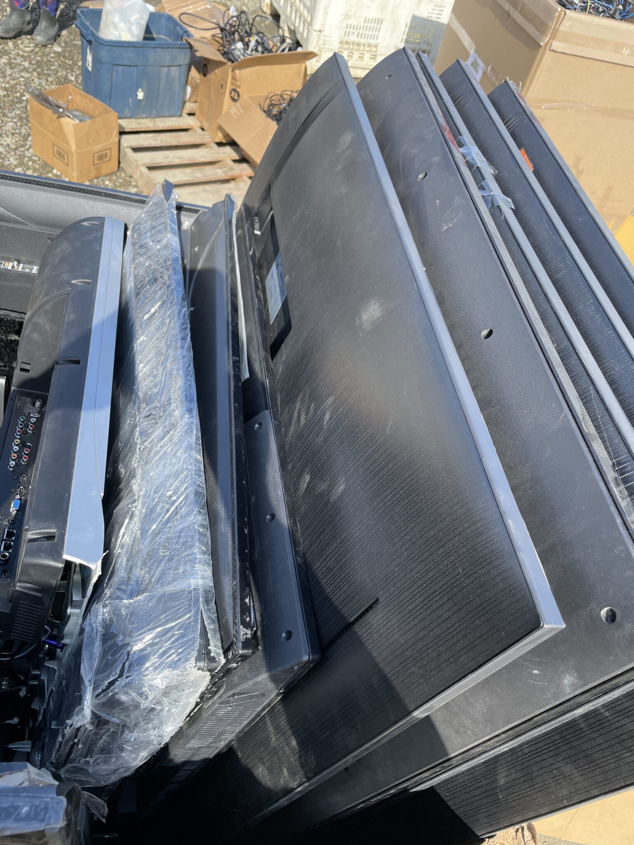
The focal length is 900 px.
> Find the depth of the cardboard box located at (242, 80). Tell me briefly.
3.29 m from the camera.
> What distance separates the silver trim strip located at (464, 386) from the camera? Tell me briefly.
About 1.53 m.
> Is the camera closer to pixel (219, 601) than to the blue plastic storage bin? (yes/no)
Yes.
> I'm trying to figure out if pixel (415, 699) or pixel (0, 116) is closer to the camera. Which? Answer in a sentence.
It's pixel (415, 699).
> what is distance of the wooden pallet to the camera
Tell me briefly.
Depth: 3.32 m.
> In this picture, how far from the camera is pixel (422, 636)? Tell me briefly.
Estimated at 1.50 m.
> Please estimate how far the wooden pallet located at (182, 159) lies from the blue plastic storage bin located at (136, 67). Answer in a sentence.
The distance is about 0.39 m.
